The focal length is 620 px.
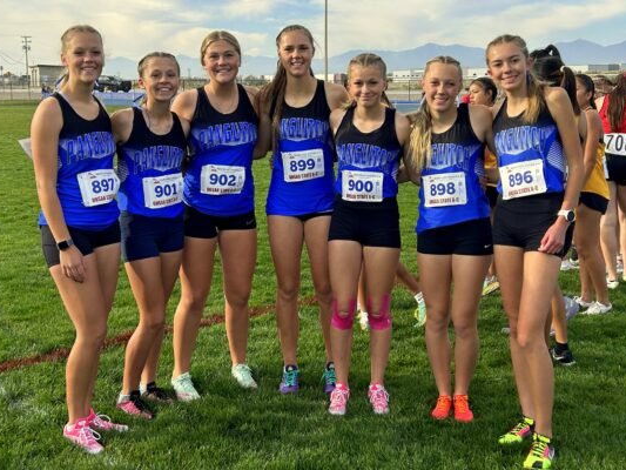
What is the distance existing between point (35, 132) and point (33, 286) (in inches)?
145

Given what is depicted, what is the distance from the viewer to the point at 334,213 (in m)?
3.62

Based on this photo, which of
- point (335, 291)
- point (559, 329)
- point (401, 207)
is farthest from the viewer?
point (401, 207)

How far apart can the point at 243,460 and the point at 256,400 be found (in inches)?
28.3

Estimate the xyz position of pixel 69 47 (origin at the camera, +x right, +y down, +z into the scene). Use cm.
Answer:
(-120, -92, 302)

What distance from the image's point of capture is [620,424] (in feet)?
11.3

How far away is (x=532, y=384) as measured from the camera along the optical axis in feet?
10.4

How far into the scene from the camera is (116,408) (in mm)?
3628

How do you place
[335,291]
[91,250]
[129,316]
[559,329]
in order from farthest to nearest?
[129,316], [559,329], [335,291], [91,250]

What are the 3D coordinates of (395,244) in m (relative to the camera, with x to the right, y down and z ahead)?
(0.47, 0.06, 3.53)

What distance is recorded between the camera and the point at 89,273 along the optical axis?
10.1ft

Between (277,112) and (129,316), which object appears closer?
(277,112)

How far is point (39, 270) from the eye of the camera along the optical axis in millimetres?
6644

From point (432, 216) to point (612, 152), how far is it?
11.8 feet

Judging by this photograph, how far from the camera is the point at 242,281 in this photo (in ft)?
12.7

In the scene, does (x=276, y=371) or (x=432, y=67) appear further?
(x=276, y=371)

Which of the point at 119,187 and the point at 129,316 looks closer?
the point at 119,187

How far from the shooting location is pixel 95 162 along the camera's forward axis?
10.2 feet

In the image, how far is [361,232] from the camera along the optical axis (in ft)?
11.6

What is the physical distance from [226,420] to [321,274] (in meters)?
1.02

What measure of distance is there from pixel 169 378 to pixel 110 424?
758mm

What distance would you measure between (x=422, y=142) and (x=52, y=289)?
13.8ft

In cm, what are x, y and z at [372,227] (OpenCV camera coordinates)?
(34, -4, 351)
